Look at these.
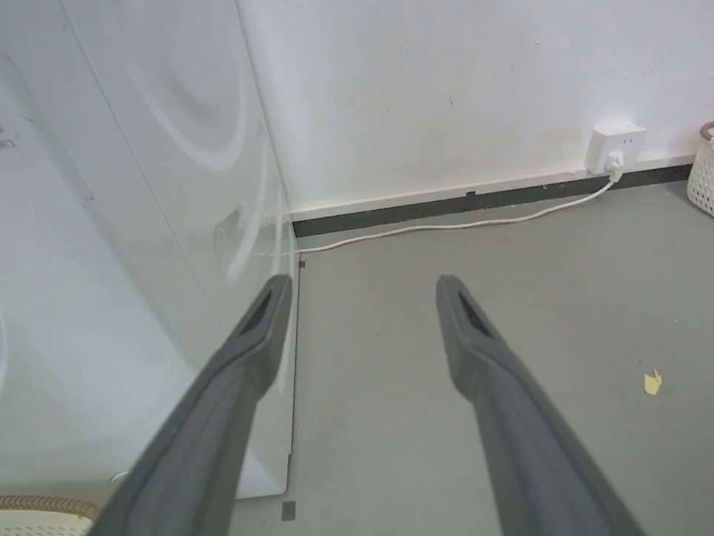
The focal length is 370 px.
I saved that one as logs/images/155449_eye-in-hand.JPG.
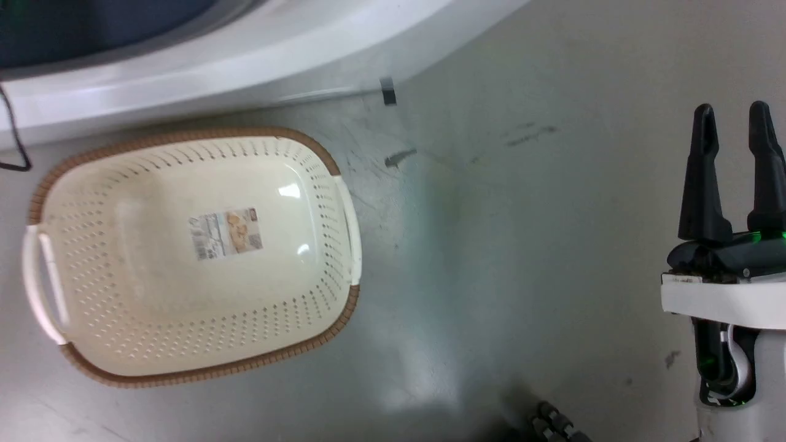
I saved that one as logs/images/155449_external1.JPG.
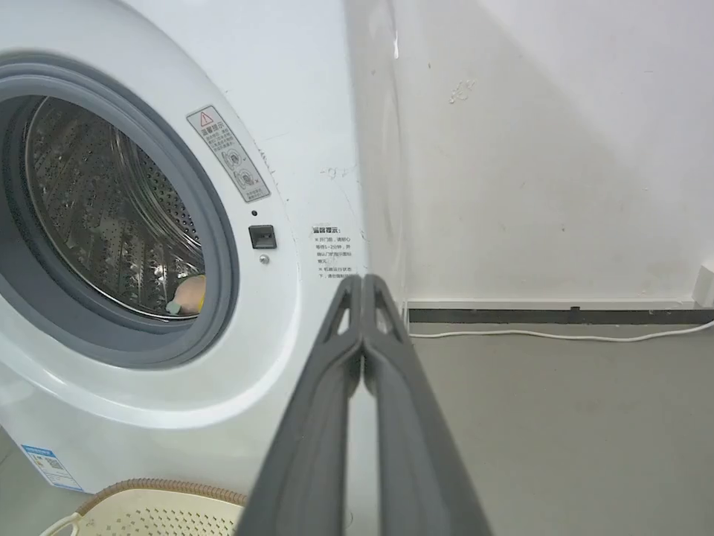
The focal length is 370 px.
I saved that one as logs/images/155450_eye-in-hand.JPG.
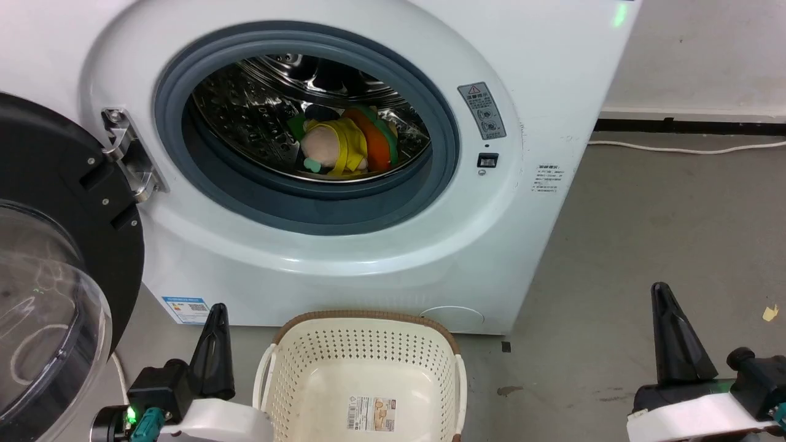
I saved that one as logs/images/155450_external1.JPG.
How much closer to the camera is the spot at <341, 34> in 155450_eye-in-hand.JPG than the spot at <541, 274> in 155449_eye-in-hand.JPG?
43.7 cm
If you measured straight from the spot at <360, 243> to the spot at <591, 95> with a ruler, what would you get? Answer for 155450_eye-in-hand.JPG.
65.7 cm
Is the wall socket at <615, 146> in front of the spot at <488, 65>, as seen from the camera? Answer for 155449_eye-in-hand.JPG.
no
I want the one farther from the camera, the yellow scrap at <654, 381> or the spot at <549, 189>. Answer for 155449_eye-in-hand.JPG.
the spot at <549, 189>
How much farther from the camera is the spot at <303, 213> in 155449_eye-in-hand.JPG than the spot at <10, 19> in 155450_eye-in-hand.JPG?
51.3 cm
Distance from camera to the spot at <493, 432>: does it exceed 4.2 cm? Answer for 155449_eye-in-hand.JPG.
yes
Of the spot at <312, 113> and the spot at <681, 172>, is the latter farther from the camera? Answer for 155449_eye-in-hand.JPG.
yes
